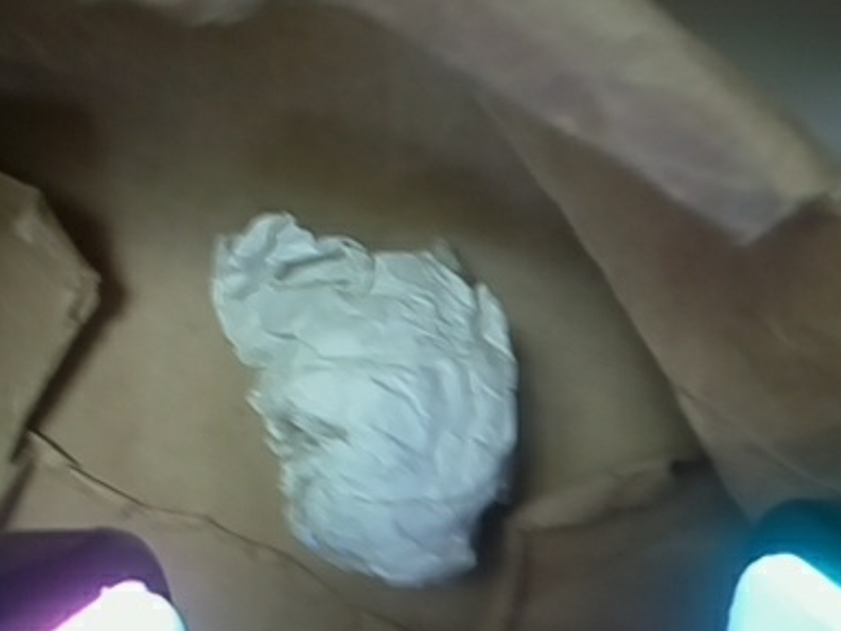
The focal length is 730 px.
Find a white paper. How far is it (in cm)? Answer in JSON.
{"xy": [375, 402], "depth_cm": 10.0}
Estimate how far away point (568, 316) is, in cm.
13.7
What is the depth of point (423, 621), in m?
0.138
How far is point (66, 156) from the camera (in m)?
0.155
